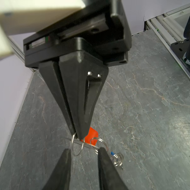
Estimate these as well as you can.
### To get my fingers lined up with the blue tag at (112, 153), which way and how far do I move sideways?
Probably 8.6 cm to the right.

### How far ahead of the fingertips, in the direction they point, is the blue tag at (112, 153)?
About 13.2 cm.

